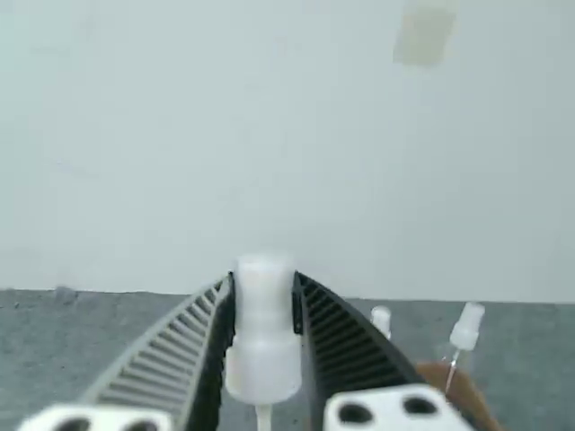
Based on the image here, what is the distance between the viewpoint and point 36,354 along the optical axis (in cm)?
45.1

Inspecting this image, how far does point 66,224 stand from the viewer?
49.8 cm

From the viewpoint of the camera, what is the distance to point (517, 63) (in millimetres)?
482

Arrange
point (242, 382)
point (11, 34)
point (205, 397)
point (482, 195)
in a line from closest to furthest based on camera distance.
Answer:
point (205, 397), point (242, 382), point (11, 34), point (482, 195)

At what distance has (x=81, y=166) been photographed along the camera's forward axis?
0.472 m

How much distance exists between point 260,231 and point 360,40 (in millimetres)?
260

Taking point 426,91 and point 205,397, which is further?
point 426,91

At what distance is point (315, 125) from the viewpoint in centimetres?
48.8

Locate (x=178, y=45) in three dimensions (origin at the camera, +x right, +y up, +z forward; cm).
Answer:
(-11.5, 18.3, 43.4)

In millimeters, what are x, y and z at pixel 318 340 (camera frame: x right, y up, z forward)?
(8, -30, 98)

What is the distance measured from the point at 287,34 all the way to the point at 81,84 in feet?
0.749

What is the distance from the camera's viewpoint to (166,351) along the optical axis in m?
0.090

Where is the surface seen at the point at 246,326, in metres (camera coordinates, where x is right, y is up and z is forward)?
(-0.013, -0.035, 0.130)

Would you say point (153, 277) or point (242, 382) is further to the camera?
point (153, 277)

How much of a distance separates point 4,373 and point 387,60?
537mm

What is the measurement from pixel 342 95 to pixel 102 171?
0.295 meters

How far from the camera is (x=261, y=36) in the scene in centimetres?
44.0

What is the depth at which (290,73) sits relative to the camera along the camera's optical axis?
18.08 inches

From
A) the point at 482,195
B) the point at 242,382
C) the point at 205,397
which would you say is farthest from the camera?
the point at 482,195

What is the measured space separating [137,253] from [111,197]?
3.18 inches

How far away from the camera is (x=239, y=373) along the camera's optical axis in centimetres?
13.2

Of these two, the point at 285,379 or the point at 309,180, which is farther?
the point at 309,180

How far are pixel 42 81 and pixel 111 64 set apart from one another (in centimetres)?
7.5
